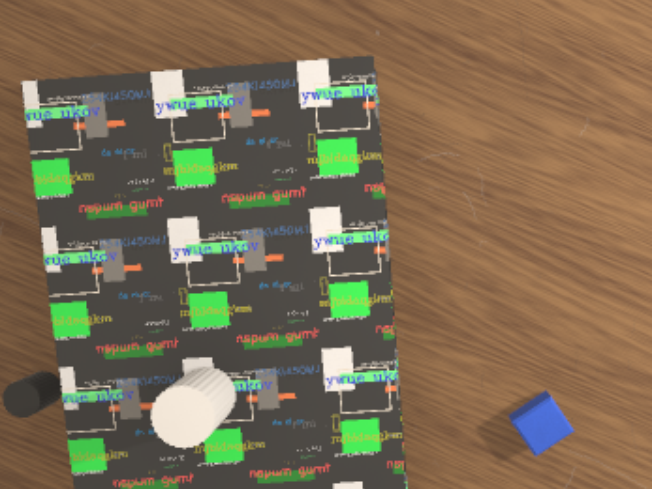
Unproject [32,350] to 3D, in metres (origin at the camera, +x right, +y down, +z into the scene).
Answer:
(-0.140, 0.052, 0.324)

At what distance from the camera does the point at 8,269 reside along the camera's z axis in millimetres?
324

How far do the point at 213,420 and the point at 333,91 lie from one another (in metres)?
0.14

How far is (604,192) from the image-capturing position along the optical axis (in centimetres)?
28.6

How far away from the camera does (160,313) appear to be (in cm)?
28.9

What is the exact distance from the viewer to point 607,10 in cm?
28.2

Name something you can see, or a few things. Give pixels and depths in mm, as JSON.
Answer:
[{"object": "cap", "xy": [32, 394], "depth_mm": 305}, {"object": "book", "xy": [232, 283], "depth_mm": 285}, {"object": "block", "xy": [540, 424], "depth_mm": 282}]

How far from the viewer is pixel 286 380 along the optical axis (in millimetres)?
284

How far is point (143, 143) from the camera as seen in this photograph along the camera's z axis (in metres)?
0.29

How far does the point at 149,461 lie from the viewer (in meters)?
0.29

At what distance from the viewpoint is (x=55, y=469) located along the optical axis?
326 mm

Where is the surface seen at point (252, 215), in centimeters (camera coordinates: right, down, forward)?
(-3.1, -1.2, 28.2)
